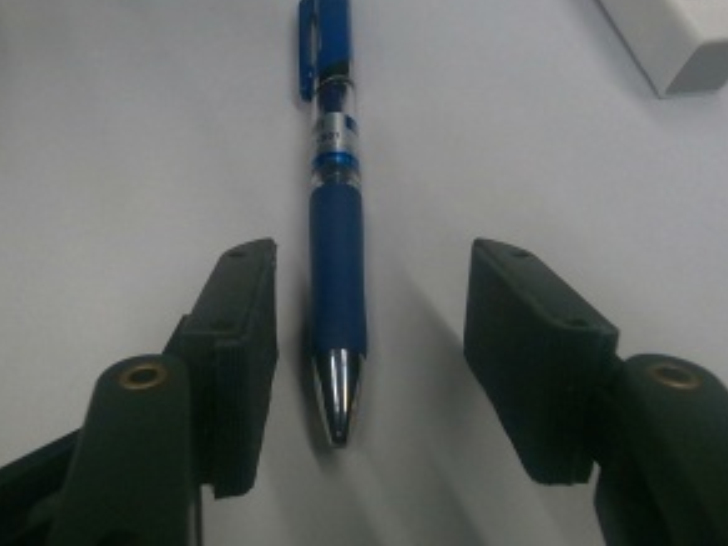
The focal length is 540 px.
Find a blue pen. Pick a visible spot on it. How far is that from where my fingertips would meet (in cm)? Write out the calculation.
Where the fingertips would meet: at (357, 278), depth ≈ 11.2 cm
Blue pen: at (335, 220), depth ≈ 11.5 cm
Ahead = object depth − fingertip depth = 11.5 − 11.2 = 0.3 cm
Right of the fingertips ≈ -0.4 cm
Down from the fingertips ≈ -1.2 cm
Distance = √(ahead² + right² + down²) = √(0.3² + (-0.4)² + (-1.2)²) = 1.3 cm
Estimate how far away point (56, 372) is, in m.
0.106
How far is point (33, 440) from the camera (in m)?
0.100
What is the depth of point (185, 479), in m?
0.049
